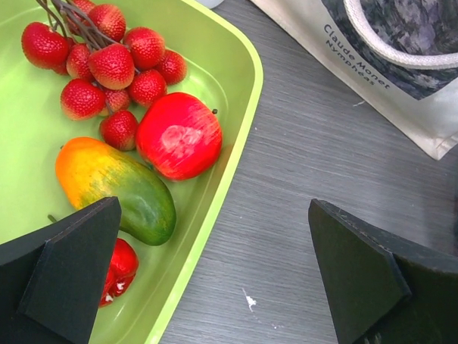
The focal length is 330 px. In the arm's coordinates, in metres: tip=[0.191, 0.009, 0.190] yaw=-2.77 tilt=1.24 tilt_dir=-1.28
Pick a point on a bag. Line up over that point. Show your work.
Bag: pixel (430, 45)
Spot straight below the gripper: (175, 243)
Gap right in the picture ≈ 0.203 m
Gap up in the picture ≈ 0.162 m
Picture right, in the arm's axes = (cos(yaw), sin(yaw)) = (cos(-2.77), sin(-2.77)) = (-0.932, -0.363)
Picture up, in the arm's axes = (-sin(yaw), cos(yaw)) = (0.363, -0.932)
Move = gap right · picture right + gap up · picture up = 0.203 · (-0.932, -0.363) + 0.162 · (0.363, -0.932) = (-0.130, -0.225) m
New position = tip + move = (0.191, 0.009) + (-0.130, -0.225) = (0.061, -0.216) m
Length of the move = √((-0.130)² + (-0.225)²) = 0.260 m
Already lined up (within 0.02 m)? 0.260 ≥ 0.02, so no
